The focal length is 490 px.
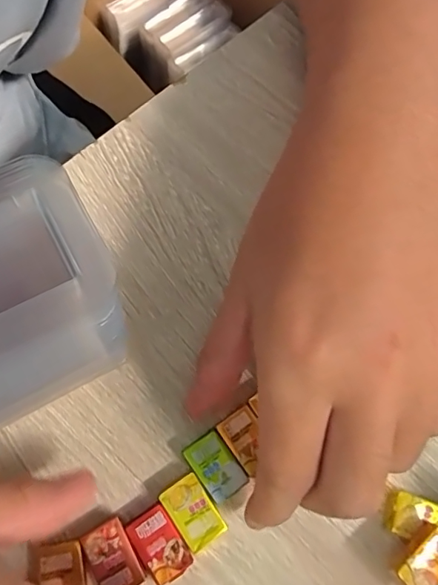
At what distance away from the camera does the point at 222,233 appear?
242mm

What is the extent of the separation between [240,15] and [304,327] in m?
0.852

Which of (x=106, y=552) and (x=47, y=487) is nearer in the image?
(x=47, y=487)

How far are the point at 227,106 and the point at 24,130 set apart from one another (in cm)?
18.4

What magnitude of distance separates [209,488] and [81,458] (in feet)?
0.179

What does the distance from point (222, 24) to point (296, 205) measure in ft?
2.726

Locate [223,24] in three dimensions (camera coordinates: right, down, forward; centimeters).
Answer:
(0.7, -47.7, 86.2)

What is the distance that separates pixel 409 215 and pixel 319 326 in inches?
1.97

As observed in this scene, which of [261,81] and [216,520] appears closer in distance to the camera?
[216,520]

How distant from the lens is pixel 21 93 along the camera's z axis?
0.372m

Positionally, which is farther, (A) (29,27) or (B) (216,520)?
(A) (29,27)

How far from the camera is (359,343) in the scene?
147 millimetres

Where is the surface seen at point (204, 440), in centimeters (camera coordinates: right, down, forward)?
(-0.6, 6.1, 20.3)

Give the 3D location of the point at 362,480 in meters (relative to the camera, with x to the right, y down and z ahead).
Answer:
(0.044, 0.057, 0.153)

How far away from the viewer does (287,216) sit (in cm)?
16.4

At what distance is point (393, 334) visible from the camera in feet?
0.488

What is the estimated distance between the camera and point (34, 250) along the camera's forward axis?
31.4 cm

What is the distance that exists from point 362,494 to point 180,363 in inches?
3.70

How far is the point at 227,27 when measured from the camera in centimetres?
86.2

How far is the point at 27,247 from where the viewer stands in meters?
0.313

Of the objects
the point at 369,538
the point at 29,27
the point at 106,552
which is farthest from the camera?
the point at 29,27

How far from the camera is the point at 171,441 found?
0.208m

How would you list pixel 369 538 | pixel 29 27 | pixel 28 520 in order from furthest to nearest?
pixel 29 27 > pixel 369 538 > pixel 28 520
